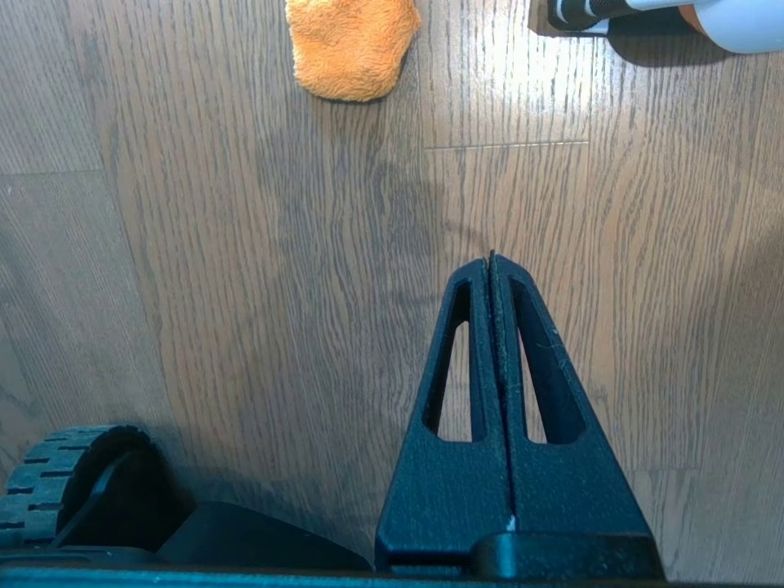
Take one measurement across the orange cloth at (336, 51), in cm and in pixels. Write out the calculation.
Real size ≈ 8.1 cm
Edges: (292, 51), (407, 51)
Size in the image = 407 − 292 = 115 px
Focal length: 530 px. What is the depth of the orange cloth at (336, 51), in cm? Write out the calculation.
Depth = focal length × real size ÷ size in the image = 530 × 8.1 ÷ 115 = 37.3 cm
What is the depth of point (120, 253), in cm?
43.9
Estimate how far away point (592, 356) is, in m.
0.473
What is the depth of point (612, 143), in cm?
40.9
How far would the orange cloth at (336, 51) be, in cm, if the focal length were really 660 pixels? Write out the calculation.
Depth = focal length × real size ÷ size in the image = 660 × 8.1 ÷ 115 = 46.5 cm
